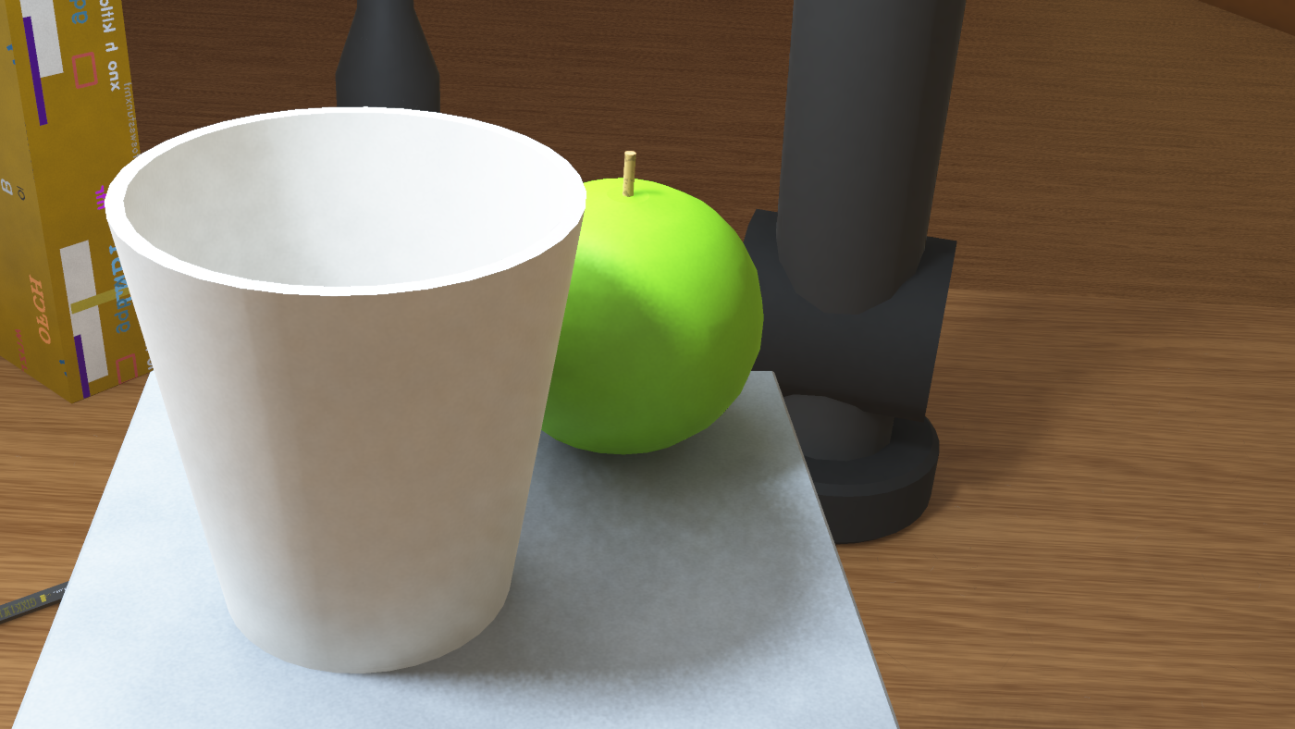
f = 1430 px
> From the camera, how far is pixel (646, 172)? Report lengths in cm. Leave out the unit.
267.6
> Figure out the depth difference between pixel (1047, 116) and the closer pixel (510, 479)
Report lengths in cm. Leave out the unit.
282.4
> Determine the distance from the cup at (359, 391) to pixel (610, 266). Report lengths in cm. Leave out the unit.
9.0
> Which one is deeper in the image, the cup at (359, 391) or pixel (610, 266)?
pixel (610, 266)
